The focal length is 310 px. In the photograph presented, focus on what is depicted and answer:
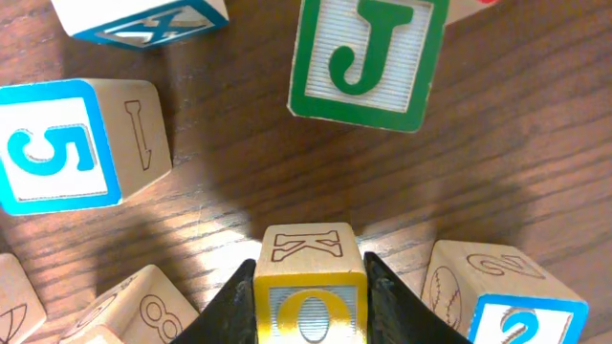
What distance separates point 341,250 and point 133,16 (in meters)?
0.074

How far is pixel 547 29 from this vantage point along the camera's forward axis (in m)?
0.092

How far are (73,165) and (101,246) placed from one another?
0.170 ft

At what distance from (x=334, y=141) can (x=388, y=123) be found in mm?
34

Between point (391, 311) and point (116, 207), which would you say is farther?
point (116, 207)

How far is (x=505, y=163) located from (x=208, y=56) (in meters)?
0.102

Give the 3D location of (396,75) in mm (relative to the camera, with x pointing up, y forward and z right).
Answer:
(20, 65, 20)

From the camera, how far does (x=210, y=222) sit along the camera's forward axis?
108 mm

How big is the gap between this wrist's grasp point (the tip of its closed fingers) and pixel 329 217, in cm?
2.4

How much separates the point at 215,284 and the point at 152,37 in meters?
0.084

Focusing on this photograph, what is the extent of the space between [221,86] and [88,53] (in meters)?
0.042

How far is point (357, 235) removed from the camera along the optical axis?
0.109m

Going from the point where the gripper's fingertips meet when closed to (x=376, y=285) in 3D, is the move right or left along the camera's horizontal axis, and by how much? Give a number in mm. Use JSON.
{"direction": "right", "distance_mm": 18}

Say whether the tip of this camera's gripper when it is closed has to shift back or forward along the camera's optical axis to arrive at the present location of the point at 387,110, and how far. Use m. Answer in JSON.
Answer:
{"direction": "back", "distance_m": 0.028}

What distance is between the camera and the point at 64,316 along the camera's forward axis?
11.9 centimetres

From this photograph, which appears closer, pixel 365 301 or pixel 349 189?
pixel 365 301

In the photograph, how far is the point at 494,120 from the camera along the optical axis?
9.9 cm

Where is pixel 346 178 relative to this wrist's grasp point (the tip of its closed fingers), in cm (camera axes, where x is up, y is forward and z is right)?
(3.2, 0.9, 1.5)

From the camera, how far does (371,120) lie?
0.222ft

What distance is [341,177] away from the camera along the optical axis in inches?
4.08

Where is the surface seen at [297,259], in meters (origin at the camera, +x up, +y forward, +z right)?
(-0.024, 0.082, -0.001)

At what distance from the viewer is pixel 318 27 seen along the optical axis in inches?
2.50

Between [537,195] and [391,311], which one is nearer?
[391,311]

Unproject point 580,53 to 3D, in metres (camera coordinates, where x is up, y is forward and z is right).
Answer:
(0.036, 0.094, 0.085)

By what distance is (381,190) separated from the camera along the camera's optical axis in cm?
10.5
